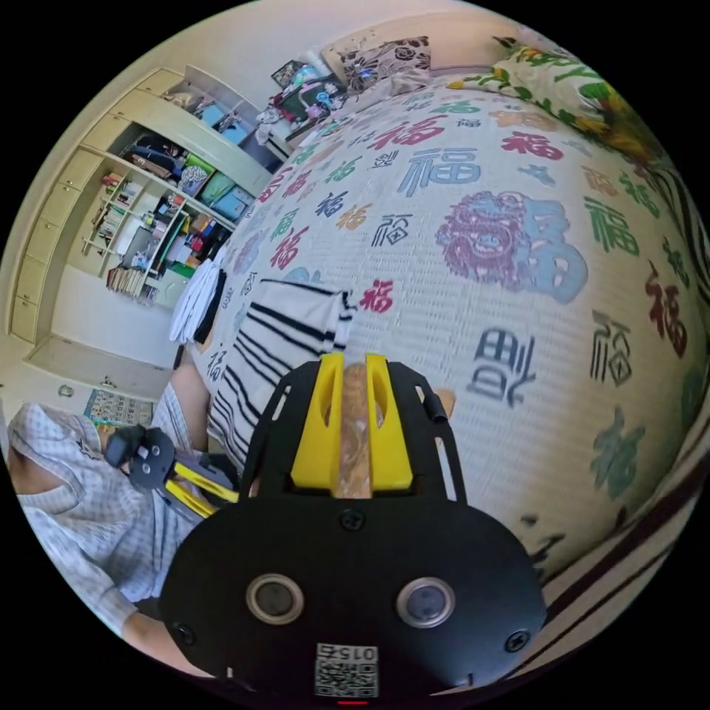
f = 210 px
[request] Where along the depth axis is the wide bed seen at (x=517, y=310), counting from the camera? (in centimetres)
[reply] Looks like 16.8 cm.
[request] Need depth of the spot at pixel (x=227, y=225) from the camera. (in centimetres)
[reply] Around 181.4 cm.
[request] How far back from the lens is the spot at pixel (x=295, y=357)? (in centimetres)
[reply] Its depth is about 29.9 cm.
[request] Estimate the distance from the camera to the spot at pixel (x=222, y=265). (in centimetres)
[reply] Maybe 68.7 cm.
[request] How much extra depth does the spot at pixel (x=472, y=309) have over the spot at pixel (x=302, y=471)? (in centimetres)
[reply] Roughly 13.1 cm.
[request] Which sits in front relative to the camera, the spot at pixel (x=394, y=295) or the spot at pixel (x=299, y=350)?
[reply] The spot at pixel (x=394, y=295) sits closer.
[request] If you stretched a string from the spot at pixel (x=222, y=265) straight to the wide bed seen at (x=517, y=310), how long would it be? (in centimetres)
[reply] It's about 94.6 cm.
